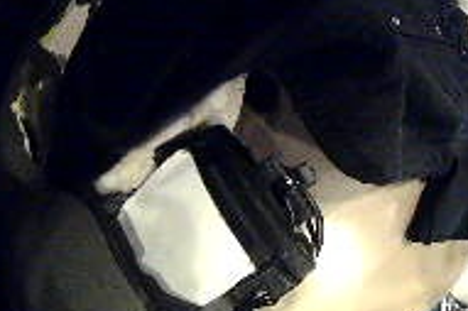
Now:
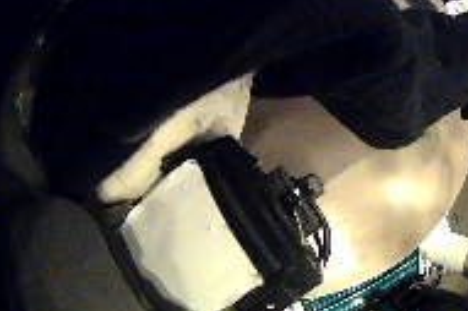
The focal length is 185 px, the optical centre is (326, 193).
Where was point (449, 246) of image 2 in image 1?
out of view
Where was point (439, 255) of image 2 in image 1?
[466, 298]
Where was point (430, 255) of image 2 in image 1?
[454, 297]
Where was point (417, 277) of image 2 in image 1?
out of view
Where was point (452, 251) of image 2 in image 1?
out of view
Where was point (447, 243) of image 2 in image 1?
out of view
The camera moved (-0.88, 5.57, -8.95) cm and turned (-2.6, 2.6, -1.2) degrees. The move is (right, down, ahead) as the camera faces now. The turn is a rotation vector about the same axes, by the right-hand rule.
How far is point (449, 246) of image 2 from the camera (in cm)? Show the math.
In image 1: out of view, so can't triangulate
Estimated depth ≈ 39.5 cm
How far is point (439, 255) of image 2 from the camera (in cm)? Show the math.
In image 1: (466, 298)
Lens distortion: too large to triangulate
Estimated depth ≈ 40.9 cm
